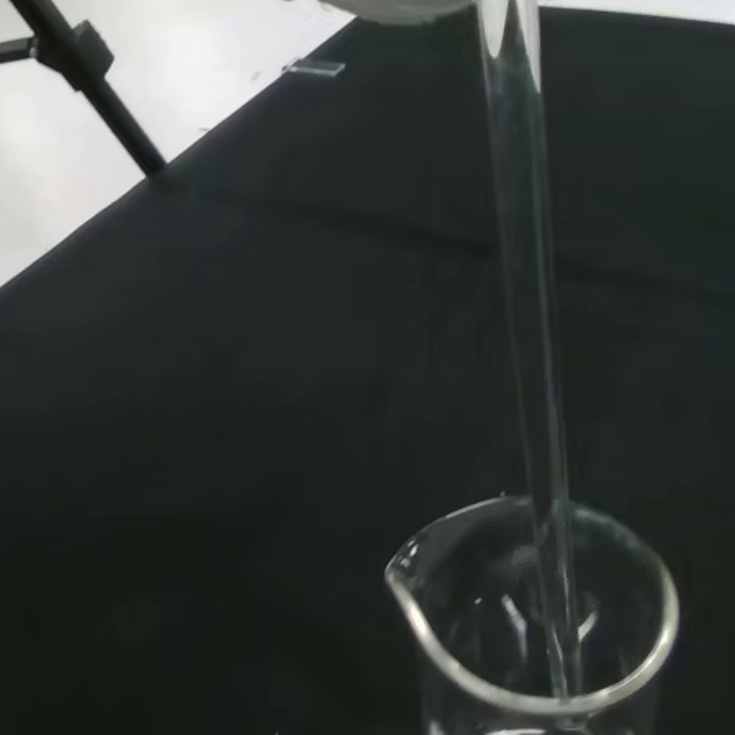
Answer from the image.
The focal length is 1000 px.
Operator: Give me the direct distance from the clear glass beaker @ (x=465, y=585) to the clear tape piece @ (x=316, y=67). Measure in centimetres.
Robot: Just about 55.1 centimetres.
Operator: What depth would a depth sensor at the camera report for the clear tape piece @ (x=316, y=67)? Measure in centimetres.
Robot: Roughly 76.3 centimetres from the viewpoint.
